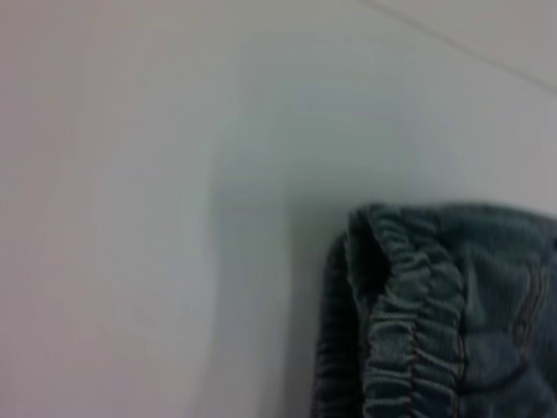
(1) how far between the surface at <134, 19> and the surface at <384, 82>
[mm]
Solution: About 142 mm, straight-line.
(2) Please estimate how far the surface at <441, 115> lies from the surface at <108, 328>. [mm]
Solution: Around 229 mm, point to point.
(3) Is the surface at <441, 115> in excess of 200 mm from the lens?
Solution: Yep
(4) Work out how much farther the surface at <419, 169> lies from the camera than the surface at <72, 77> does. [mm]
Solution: My estimate is 78 mm.
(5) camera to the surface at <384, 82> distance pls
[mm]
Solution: Estimated at 303 mm.
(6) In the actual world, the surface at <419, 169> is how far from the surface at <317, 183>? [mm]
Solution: About 71 mm, straight-line.
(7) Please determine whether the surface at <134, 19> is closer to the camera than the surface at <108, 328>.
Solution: Nope
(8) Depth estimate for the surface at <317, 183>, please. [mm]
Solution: About 251 mm.
